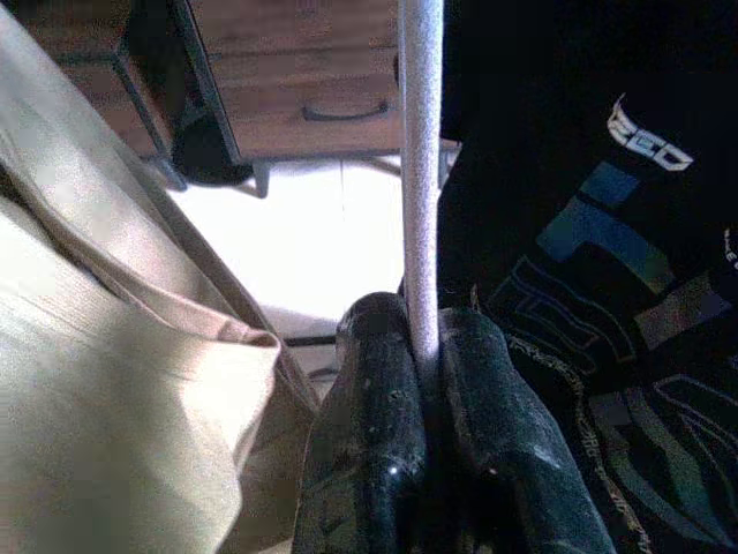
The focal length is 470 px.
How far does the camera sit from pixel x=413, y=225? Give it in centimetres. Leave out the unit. 7.0
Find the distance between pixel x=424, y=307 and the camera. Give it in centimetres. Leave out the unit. 7.4
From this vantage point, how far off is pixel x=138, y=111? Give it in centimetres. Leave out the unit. 83.1
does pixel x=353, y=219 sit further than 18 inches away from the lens yep
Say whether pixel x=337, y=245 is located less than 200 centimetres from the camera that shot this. yep
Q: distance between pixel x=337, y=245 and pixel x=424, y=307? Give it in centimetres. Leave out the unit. 95.3
